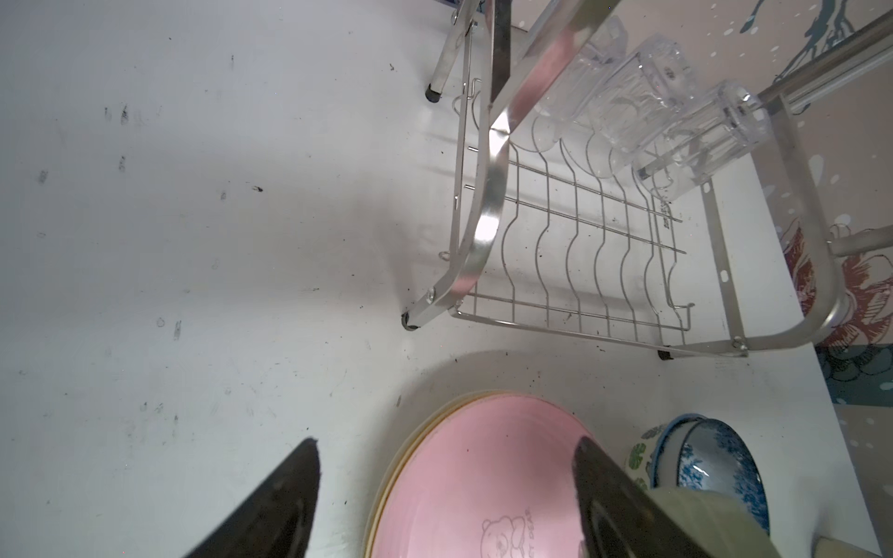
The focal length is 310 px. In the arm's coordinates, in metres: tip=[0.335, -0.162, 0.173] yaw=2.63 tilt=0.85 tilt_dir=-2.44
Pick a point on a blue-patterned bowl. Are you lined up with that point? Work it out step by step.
Blue-patterned bowl: at (715, 459)
Where the gripper would land, going straight down: (362, 409)
Offset right in the picture ≈ 0.318 m
Offset up in the picture ≈ -0.047 m
Picture right, in the arm's axes = (cos(yaw), sin(yaw)) = (cos(2.63), sin(2.63)) = (-0.872, 0.490)
Picture up, in the arm's axes = (-sin(yaw), cos(yaw)) = (-0.490, -0.872)
Move = offset right × picture right + offset up × picture up = 0.318 × (-0.872, 0.490) + (-0.047) × (-0.490, -0.872) = (-0.254, 0.197) m
Goal = tip + move = (0.335, -0.162) + (-0.254, 0.197) = (0.081, 0.035) m
Length of the move = √((-0.254)² + 0.197²) = 0.321 m
Lined up (within 0.02 m)? 0.321 ≥ 0.02, so no
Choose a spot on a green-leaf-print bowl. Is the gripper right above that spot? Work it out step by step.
Green-leaf-print bowl: at (640, 449)
Where the gripper would land, going straight down: (362, 409)
Offset right in the picture ≈ 0.242 m
Offset up in the picture ≈ -0.037 m
Picture right, in the arm's axes = (cos(yaw), sin(yaw)) = (cos(2.63), sin(2.63)) = (-0.872, 0.490)
Picture up, in the arm's axes = (-sin(yaw), cos(yaw)) = (-0.490, -0.872)
Move = offset right × picture right + offset up × picture up = 0.242 × (-0.872, 0.490) + (-0.037) × (-0.490, -0.872) = (-0.193, 0.151) m
Goal = tip + move = (0.335, -0.162) + (-0.193, 0.151) = (0.142, -0.011) m
Length of the move = √((-0.193)² + 0.151²) = 0.245 m
Lined up (within 0.02 m)? 0.245 ≥ 0.02, so no
